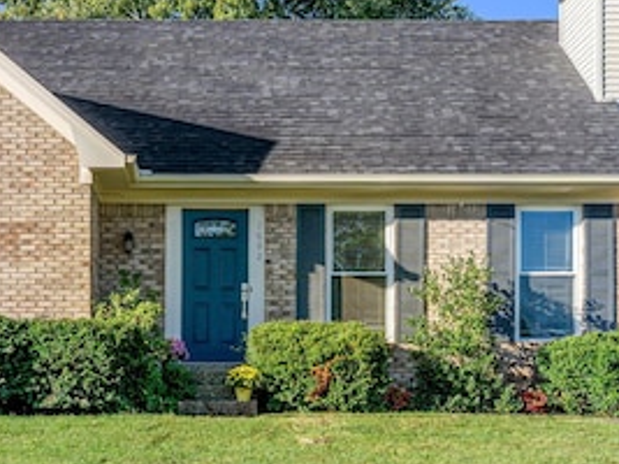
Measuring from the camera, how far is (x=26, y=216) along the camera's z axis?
1251 cm

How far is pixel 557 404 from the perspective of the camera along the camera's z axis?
44.5 feet

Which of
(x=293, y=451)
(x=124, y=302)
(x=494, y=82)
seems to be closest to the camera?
(x=293, y=451)

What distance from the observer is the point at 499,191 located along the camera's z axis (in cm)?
1443

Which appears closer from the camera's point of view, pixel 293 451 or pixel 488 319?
pixel 293 451

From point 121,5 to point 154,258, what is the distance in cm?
1564

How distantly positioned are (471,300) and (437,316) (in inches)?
21.0

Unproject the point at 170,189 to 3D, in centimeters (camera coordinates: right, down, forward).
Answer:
(-189, -58, 1410)

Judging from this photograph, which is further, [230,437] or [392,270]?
[392,270]

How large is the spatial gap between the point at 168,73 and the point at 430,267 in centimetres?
540

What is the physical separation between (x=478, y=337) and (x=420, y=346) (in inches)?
29.7

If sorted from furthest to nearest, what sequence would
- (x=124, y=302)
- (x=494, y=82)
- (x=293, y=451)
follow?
(x=494, y=82) → (x=124, y=302) → (x=293, y=451)

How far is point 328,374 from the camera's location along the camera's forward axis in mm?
12141

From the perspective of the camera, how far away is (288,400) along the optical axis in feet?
40.0

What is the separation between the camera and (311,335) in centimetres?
1227

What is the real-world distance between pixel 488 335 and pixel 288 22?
23.4 feet

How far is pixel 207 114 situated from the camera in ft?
50.8

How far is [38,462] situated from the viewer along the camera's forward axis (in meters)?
8.53

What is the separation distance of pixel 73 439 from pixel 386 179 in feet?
20.5

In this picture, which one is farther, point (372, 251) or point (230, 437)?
point (372, 251)

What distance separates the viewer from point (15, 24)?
1788cm

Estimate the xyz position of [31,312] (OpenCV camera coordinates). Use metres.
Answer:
(-3.37, 0.97, 12.39)

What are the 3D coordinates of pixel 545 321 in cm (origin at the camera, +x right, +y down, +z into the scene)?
(319, 122, 1449)
